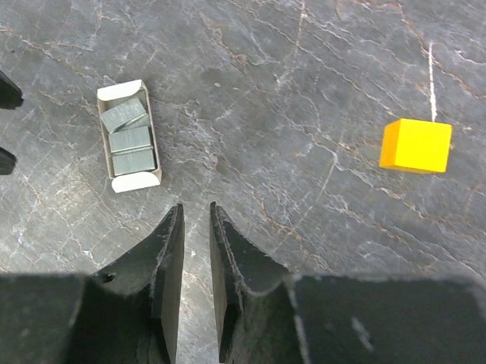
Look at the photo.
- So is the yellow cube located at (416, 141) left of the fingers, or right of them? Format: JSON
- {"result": "right"}
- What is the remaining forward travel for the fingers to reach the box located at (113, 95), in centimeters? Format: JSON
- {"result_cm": 9.0}
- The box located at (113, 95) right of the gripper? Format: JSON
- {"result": false}
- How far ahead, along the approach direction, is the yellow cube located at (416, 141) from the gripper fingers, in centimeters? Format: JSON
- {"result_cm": 4.5}
